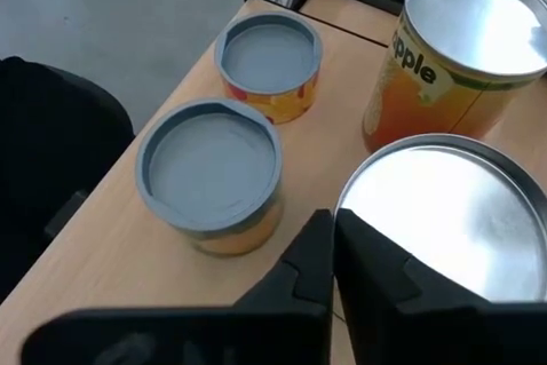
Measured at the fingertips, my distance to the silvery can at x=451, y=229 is 4.6 cm.
